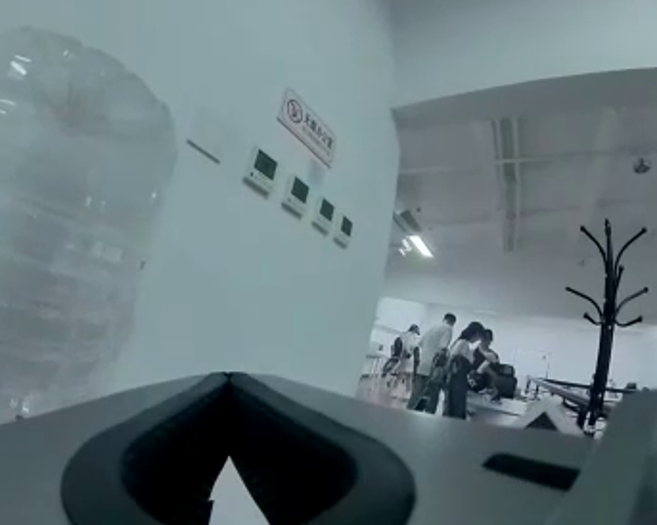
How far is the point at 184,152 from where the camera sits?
44.8cm

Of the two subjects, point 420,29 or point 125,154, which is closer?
point 125,154

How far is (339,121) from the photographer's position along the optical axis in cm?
89.7

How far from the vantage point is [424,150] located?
354.3cm

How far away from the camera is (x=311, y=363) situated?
837 mm

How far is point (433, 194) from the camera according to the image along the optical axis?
4.433 m

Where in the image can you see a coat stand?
(606, 305)

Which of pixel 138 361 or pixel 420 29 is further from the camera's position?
pixel 420 29

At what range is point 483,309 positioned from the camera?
192.88 inches

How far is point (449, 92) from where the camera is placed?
115.5 centimetres

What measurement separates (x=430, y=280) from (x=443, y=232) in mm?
888

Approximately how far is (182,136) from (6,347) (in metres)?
0.448

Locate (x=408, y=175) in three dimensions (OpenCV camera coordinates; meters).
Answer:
(1.156, -1.182, 4.074)

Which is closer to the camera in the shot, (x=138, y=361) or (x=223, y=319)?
(x=138, y=361)

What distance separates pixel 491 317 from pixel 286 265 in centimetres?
512.6

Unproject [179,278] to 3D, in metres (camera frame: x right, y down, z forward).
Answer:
(-0.258, 0.033, 0.459)

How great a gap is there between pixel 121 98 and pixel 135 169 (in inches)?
2.31

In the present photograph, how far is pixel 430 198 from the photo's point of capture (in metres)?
4.540

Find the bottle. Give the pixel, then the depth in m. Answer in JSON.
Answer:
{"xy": [8, 267], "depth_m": 0.101}
